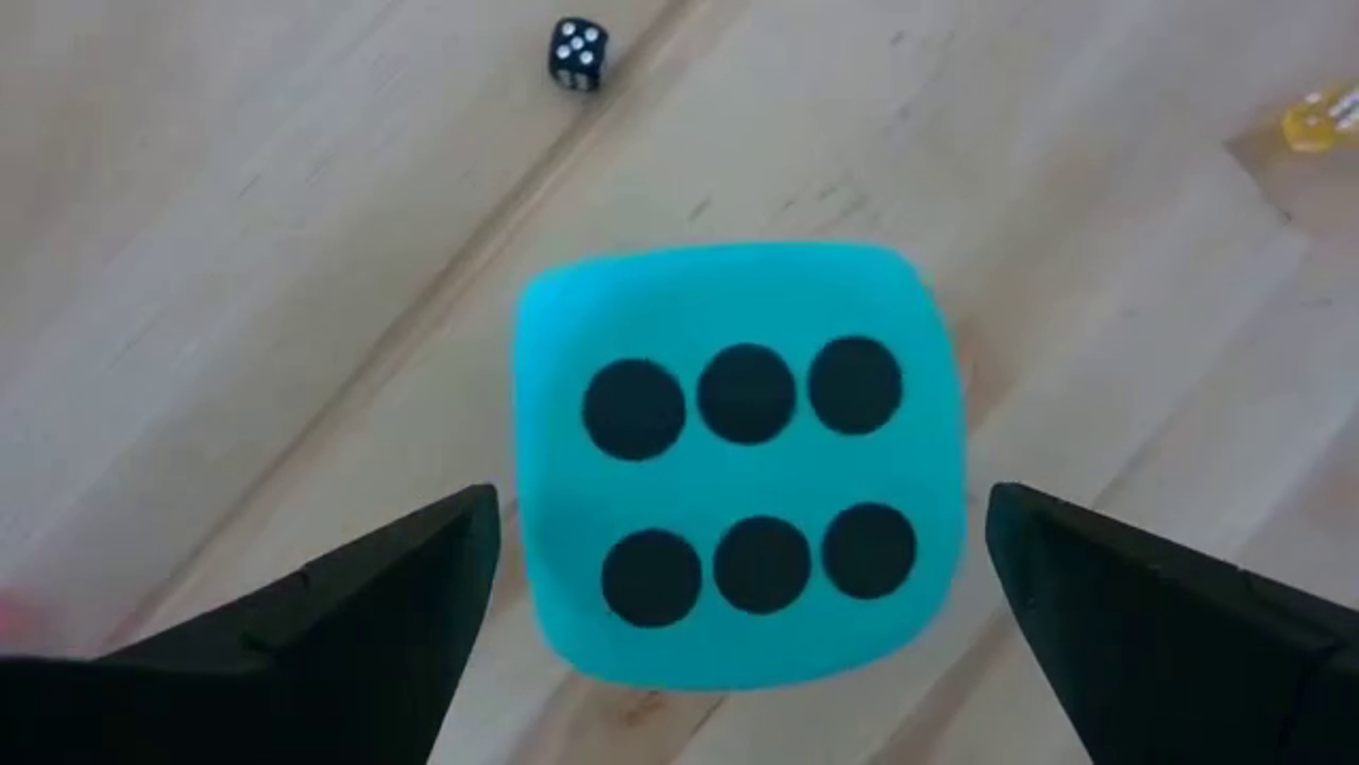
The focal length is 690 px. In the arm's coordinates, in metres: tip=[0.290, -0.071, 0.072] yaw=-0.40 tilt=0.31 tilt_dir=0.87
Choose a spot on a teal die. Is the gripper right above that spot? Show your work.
Teal die: pixel (735, 494)
Spot straight below the gripper: (742, 499)
Offset right in the image ≈ -0.001 m
Offset up in the image ≈ 0.001 m
Image right, in the arm's axes = (cos(yaw), sin(yaw)) = (cos(-0.40), sin(-0.40)) = (0.921, -0.389)
Image up, in the arm's axes = (-sin(yaw), cos(yaw)) = (0.389, 0.921)
Move = offset right × image right + offset up × image up = -0.001 × (0.921, -0.389) + 0.001 × (0.389, 0.921) = (-0.001, 0.001) m
Goal = tip + move = (0.290, -0.071) + (-0.001, 0.001) = (0.289, -0.070) m
Length of the move = √((-0.001)² + 0.001²) = 0.001 m
Lined up (within 0.02 m)? 0.001 < 0.02, so yes
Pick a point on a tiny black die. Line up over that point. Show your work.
Tiny black die: pixel (574, 49)
Spot straight below the gripper: (742, 499)
Offset right in the image ≈ -0.031 m
Offset up in the image ≈ 0.102 m
Image right, in the arm's axes = (cos(yaw), sin(yaw)) = (cos(-0.40), sin(-0.40)) = (0.921, -0.389)
Image up, in the arm's axes = (-sin(yaw), cos(yaw)) = (0.389, 0.921)
Move = offset right × image right + offset up × image up = -0.031 × (0.921, -0.389) + 0.102 × (0.389, 0.921) = (0.011, 0.106) m
Goal = tip + move = (0.290, -0.071) + (0.011, 0.106) = (0.301, 0.035) m
Length of the move = √(0.011² + 0.106²) = 0.107 m
Lined up before the move (within 0.02 m)? 0.107 ≥ 0.02, so no
